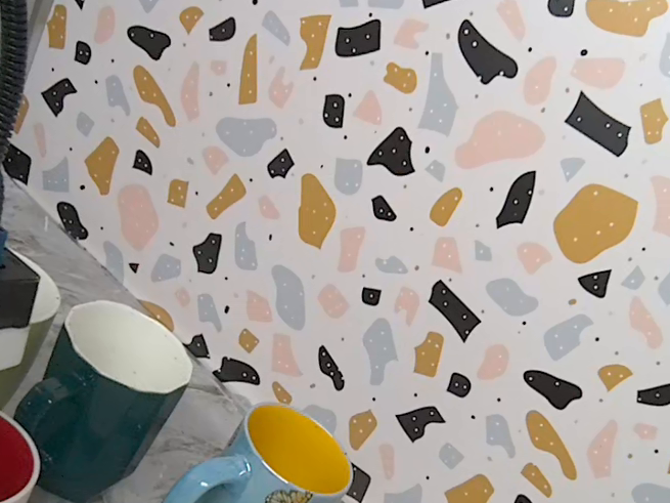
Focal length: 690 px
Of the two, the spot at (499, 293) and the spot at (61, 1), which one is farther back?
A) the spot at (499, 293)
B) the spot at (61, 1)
B) the spot at (61, 1)
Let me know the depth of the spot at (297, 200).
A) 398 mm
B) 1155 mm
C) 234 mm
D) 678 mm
D) 678 mm
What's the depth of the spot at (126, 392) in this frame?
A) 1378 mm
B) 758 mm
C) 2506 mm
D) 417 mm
D) 417 mm
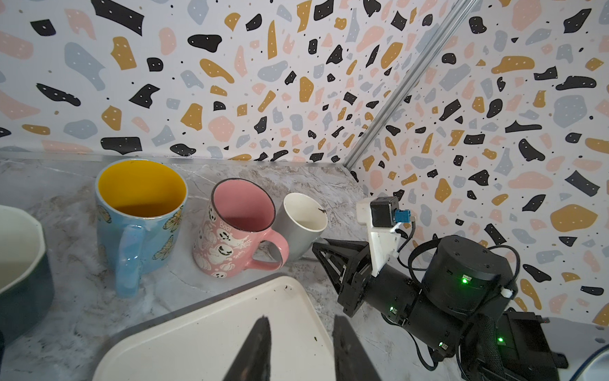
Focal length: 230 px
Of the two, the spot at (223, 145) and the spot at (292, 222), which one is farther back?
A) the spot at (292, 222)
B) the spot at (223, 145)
B) the spot at (223, 145)
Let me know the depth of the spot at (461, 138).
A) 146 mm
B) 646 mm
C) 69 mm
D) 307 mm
B) 646 mm
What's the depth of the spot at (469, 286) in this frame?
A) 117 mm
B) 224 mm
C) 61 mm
B) 224 mm
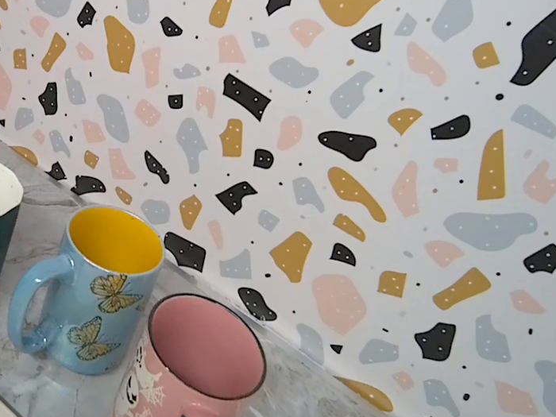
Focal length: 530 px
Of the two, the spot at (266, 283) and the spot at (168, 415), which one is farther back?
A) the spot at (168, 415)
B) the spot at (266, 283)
B) the spot at (266, 283)
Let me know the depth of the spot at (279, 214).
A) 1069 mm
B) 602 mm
B) 602 mm
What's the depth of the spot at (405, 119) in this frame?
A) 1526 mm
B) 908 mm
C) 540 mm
C) 540 mm
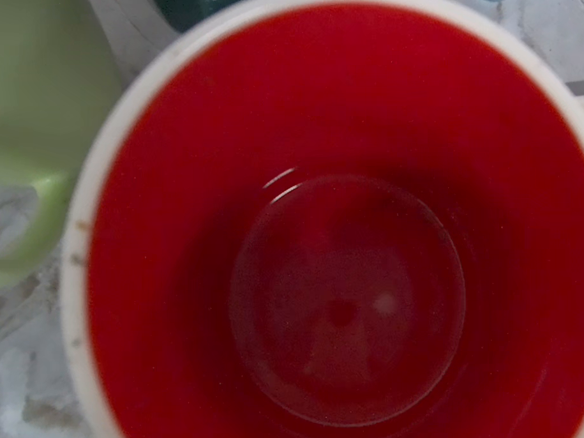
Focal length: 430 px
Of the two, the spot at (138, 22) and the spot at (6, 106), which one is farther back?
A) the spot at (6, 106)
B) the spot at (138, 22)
B) the spot at (138, 22)
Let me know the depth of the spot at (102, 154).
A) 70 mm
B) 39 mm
A) 70 mm
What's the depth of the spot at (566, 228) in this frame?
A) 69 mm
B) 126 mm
A) 69 mm
